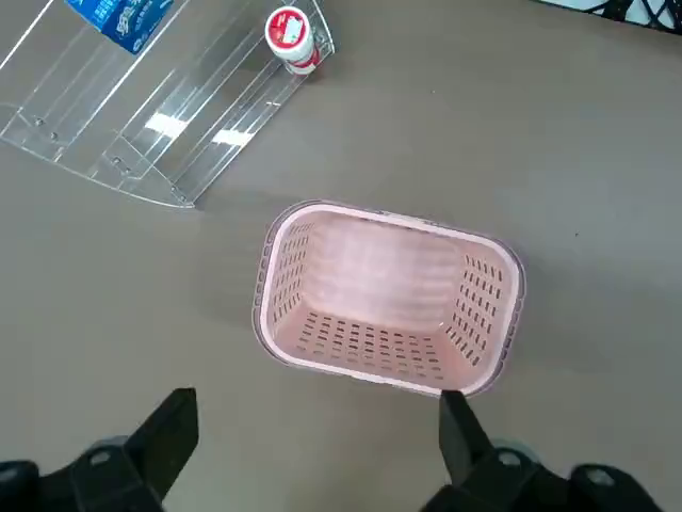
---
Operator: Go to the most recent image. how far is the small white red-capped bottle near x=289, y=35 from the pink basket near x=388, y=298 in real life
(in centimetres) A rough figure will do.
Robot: A string stretched from the pink basket near x=388, y=298 to the small white red-capped bottle near x=289, y=35 would measure 39 centimeters.
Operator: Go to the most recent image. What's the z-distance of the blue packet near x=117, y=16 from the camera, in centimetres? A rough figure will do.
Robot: The z-distance from the camera to the blue packet near x=117, y=16 is 37 centimeters.
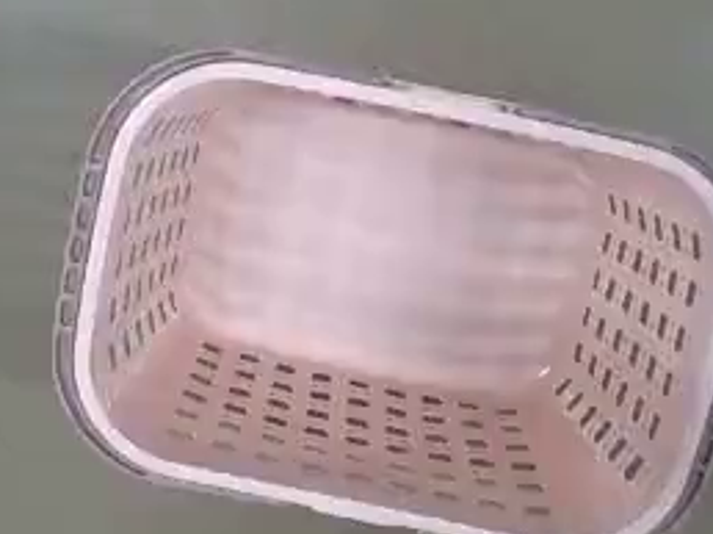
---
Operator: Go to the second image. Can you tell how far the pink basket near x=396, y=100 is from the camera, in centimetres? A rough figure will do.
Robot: The pink basket near x=396, y=100 is at a depth of 46 centimeters.
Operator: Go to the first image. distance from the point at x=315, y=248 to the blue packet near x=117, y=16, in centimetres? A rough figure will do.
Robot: The estimated distance from the blue packet near x=117, y=16 to the point at x=315, y=248 is 37 centimeters.
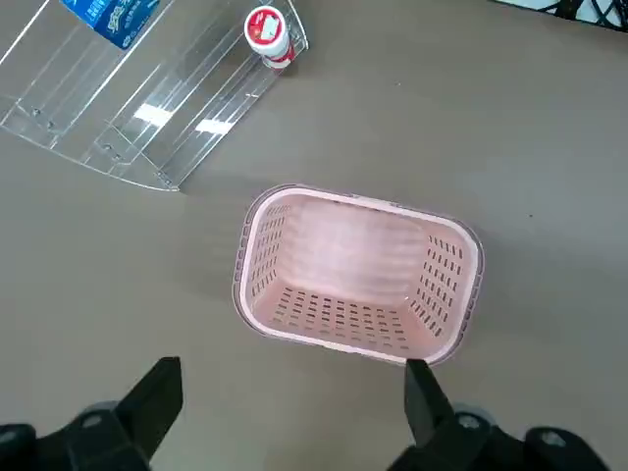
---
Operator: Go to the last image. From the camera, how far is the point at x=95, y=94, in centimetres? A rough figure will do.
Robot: The point at x=95, y=94 appears at a camera distance of 61 centimeters.
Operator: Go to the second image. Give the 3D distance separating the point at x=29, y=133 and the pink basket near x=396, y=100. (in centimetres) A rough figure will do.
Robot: Between the point at x=29, y=133 and the pink basket near x=396, y=100, the distance is 27 centimeters.
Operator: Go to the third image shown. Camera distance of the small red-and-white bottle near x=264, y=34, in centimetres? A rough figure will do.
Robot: The depth at the small red-and-white bottle near x=264, y=34 is 48 centimeters.
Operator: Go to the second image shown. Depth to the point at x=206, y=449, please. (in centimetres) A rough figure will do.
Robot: The point at x=206, y=449 sits 51 centimeters from the camera.
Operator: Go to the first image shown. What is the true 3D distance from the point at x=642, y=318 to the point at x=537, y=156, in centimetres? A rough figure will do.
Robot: A straight line from the point at x=642, y=318 to the point at x=537, y=156 would be 30 centimeters long.
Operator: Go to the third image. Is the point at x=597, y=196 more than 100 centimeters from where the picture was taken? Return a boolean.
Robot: false
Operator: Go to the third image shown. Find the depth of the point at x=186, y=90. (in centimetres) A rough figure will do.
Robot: The camera is separated from the point at x=186, y=90 by 61 centimeters.
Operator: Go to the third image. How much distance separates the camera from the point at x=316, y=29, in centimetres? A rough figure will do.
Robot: The distance from the camera to the point at x=316, y=29 is 59 centimeters.
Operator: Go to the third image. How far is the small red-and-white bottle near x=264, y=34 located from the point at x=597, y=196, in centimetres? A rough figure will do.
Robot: Measured point to point, the small red-and-white bottle near x=264, y=34 and the point at x=597, y=196 are 57 centimeters apart.
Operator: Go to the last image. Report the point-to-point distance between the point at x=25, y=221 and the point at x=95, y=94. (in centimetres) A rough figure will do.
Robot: The segment joining the point at x=25, y=221 and the point at x=95, y=94 has a length of 26 centimeters.
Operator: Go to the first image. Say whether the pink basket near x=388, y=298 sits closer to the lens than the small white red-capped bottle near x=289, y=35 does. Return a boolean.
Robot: false
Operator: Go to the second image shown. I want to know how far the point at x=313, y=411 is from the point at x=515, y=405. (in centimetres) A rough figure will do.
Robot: A straight line from the point at x=313, y=411 to the point at x=515, y=405 would be 13 centimeters long.
